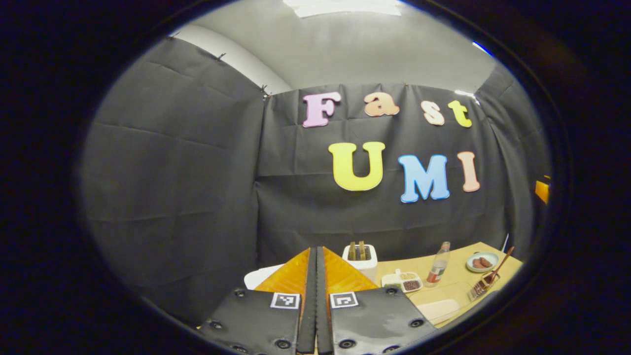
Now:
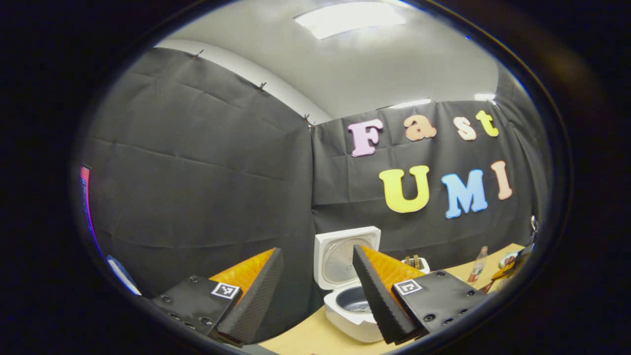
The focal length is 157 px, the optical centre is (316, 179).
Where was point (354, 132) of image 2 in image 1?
[308, 103]
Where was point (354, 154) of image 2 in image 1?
[305, 124]
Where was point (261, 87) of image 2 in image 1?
[219, 57]
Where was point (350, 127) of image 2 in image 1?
[305, 98]
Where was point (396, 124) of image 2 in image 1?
[355, 98]
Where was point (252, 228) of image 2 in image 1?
[187, 200]
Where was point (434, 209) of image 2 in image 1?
[387, 191]
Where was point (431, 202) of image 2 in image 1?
[384, 183]
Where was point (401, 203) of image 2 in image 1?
[350, 180]
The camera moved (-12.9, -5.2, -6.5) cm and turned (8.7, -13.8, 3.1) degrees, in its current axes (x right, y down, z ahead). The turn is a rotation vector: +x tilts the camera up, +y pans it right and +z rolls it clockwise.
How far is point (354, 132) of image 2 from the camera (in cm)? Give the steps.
In image 1: (308, 103)
Lens distortion: too large to triangulate
Depth by eye ≈ 121.7 cm
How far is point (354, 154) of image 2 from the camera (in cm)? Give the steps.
In image 1: (305, 124)
Lens distortion: too large to triangulate
Depth by eye ≈ 116.1 cm
